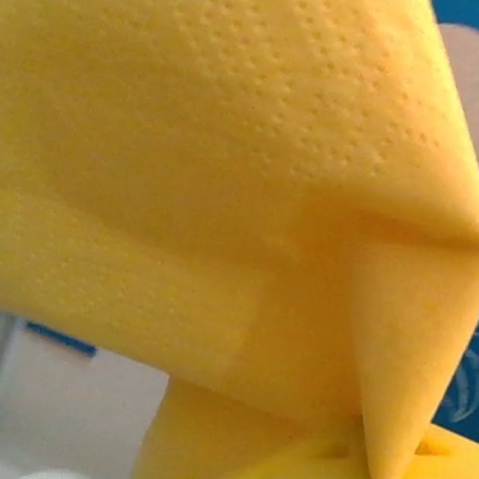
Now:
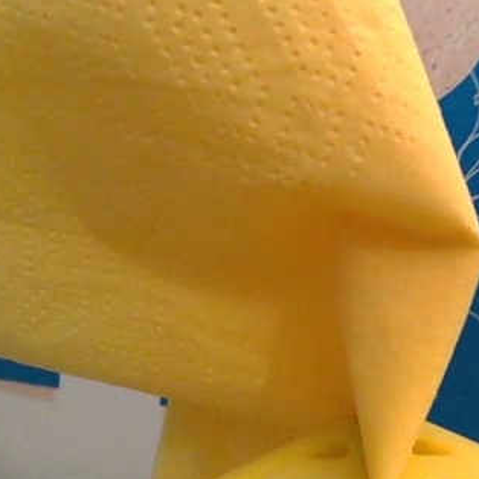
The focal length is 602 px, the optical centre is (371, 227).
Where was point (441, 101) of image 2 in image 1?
hidden
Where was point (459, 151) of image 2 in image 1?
hidden
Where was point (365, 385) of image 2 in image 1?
moved
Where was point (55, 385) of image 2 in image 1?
[91, 356]
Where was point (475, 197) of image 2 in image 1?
hidden
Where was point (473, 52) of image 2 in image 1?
out of view
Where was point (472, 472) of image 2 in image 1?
on the gripper
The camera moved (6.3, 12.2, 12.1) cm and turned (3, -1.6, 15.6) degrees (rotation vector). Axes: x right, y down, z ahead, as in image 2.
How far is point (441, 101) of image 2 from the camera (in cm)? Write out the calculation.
Match in image 1: hidden, so can't triangulate
Estimated depth ≈ 57.9 cm
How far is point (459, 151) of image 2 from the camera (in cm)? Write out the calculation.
Match in image 1: hidden, so can't triangulate
Estimated depth ≈ 58.2 cm
